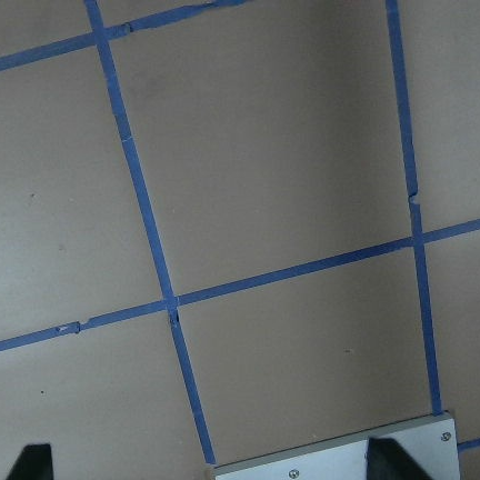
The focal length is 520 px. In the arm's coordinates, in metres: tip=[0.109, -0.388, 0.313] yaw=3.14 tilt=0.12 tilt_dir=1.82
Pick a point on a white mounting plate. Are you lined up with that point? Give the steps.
White mounting plate: at (327, 466)
Where the gripper would land: (170, 251)
Gap right in the picture ≈ 0.156 m
Gap up in the picture ≈ -0.233 m
Picture right, in the arm's axes = (cos(yaw), sin(yaw)) = (cos(3.14), sin(3.14)) = (-1.000, 0.002)
Picture up, in the arm's axes = (-sin(yaw), cos(yaw)) = (-0.002, -1.000)
Move = gap right * picture right + gap up * picture up = 0.156 * (-1.000, 0.002) + (-0.233) * (-0.002, -1.000) = (-0.156, 0.233) m
Goal = tip + move = (0.109, -0.388) + (-0.156, 0.233) = (-0.047, -0.155) m
Distance to move = sqrt((-0.156)^2 + 0.233^2) = 0.280 m
Lined up (within 0.02 m)? 0.280 >= 0.02, so no
